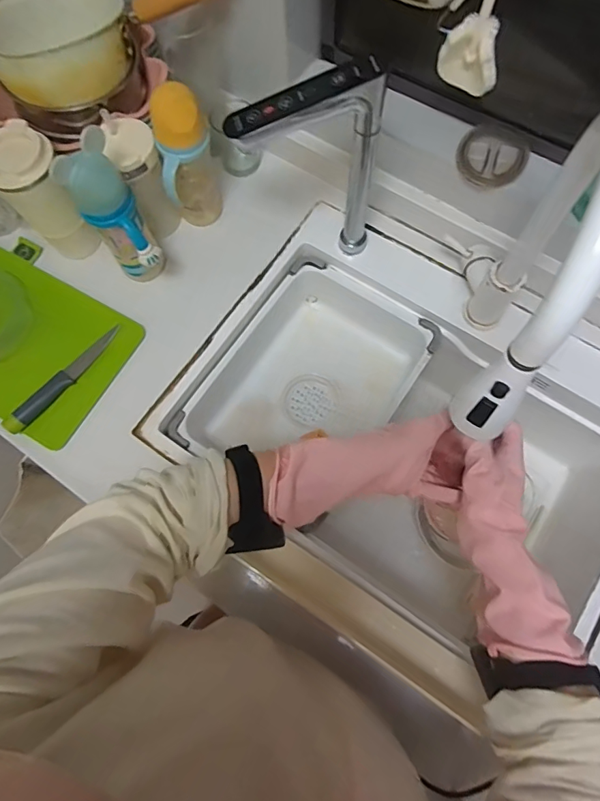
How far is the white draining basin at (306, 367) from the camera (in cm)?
72.4
